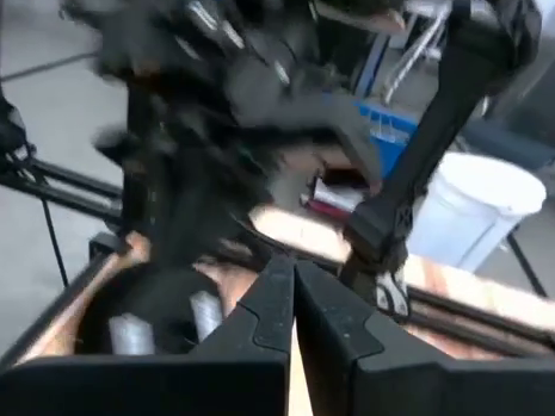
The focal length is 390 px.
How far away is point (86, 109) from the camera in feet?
8.011

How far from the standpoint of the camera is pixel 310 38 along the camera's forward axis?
0.243 m

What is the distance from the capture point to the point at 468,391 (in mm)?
37

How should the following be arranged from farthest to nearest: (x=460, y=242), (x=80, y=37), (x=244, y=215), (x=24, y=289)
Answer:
1. (x=80, y=37)
2. (x=460, y=242)
3. (x=24, y=289)
4. (x=244, y=215)

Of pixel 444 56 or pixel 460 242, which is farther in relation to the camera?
pixel 460 242

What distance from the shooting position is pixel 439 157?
1.591ft

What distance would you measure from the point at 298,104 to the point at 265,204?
0.205 feet

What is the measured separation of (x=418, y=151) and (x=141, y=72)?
0.386 metres

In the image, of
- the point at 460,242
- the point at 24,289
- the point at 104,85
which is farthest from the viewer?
the point at 104,85

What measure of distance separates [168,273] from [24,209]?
68.81 inches

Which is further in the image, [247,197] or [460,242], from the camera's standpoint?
[460,242]

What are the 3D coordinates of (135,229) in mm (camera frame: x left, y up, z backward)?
(223, -34, -595)

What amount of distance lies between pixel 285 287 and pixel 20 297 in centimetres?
149.3

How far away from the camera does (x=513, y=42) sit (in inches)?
15.62

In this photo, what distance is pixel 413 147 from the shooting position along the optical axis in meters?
0.487

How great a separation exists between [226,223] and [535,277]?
2.556 meters

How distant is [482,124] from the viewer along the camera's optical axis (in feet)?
8.343

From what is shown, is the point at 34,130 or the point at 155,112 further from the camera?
the point at 34,130

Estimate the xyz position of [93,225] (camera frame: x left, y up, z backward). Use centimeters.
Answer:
(79.4, -7.7, -162.4)

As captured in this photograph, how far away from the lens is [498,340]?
59.9 cm

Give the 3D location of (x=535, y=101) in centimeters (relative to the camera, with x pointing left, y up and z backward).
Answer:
(-159.9, 66.1, -247.2)

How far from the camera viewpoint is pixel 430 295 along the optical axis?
2.083 feet

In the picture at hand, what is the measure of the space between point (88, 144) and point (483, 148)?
2300 millimetres
